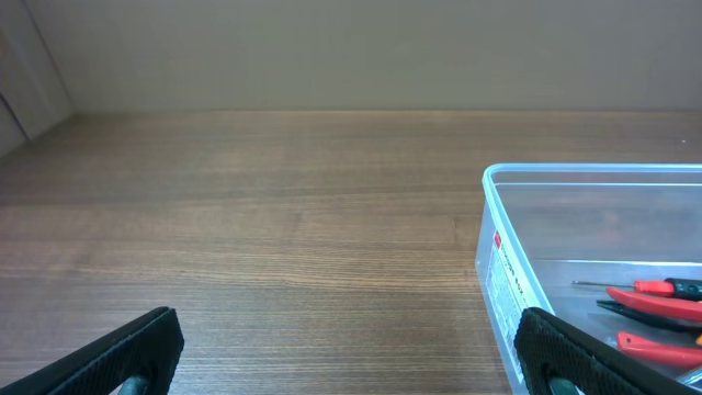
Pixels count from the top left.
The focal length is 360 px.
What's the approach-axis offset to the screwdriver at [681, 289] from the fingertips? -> 14.8 cm
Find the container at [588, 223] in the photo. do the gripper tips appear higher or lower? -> Lower
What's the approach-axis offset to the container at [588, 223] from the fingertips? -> 18.8 cm
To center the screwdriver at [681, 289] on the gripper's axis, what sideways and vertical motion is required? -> Right: 26.1 cm / down: 11.4 cm
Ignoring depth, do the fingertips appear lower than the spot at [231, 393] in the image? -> No
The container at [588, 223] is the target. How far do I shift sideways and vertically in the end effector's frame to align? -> Right: 20.0 cm / down: 7.7 cm
